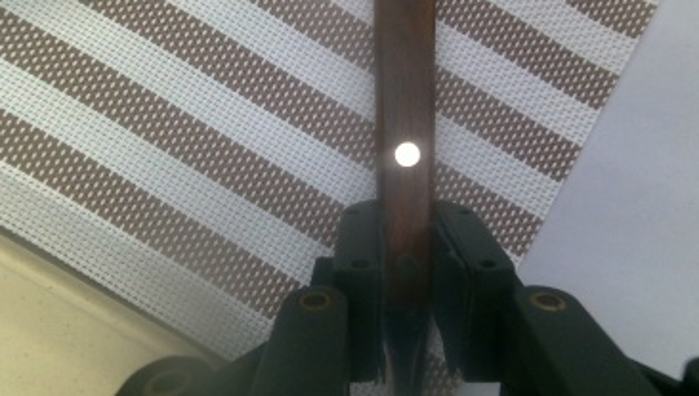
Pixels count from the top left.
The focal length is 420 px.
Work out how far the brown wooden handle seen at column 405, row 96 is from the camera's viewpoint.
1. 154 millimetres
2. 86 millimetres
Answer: 2. 86 millimetres
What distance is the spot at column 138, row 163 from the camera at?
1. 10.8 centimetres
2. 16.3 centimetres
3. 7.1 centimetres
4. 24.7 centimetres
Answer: 1. 10.8 centimetres
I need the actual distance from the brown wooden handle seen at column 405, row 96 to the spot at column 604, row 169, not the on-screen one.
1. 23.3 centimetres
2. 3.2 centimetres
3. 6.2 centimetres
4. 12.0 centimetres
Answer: 3. 6.2 centimetres
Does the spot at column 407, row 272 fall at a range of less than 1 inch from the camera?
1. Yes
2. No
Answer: 2. No
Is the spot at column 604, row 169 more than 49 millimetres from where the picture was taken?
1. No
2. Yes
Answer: 2. Yes
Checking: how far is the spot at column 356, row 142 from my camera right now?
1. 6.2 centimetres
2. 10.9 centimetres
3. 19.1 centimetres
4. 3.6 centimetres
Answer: 2. 10.9 centimetres
